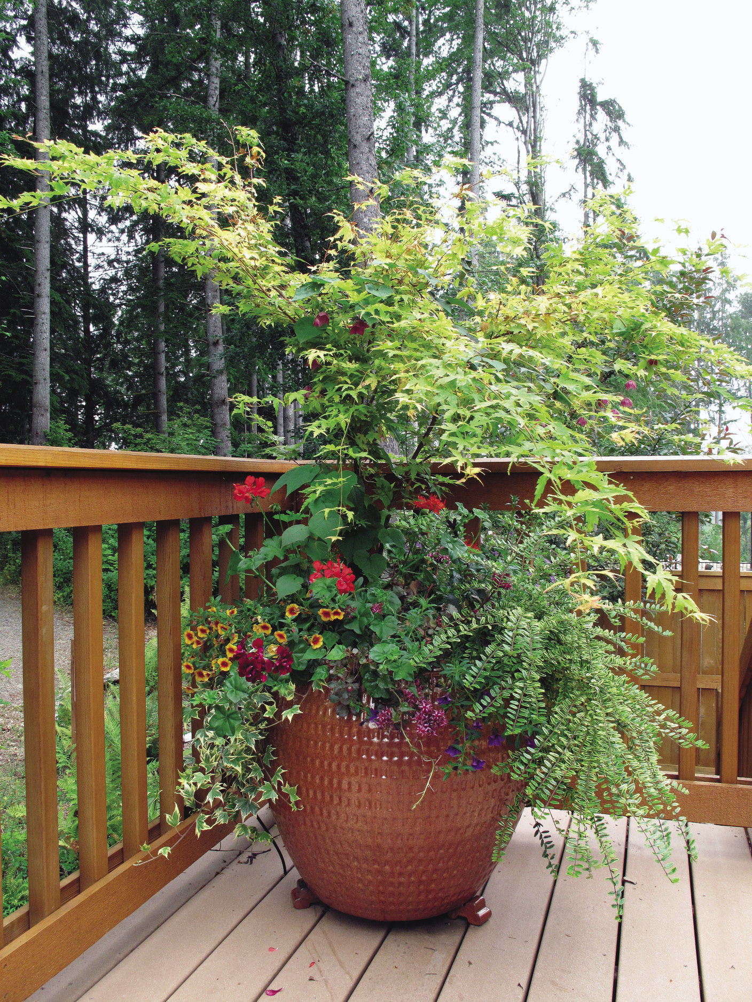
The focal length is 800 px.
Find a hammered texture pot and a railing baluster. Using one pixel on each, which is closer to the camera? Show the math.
Hammered texture pot: pixel (385, 814), depth ~ 165.8 cm
Railing baluster: pixel (39, 722), depth ~ 147.4 cm
Comparison: 147.4 < 165.8
Closer to the camera: railing baluster
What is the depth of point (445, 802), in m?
1.669
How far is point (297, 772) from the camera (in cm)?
172.3
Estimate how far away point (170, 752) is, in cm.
190.0
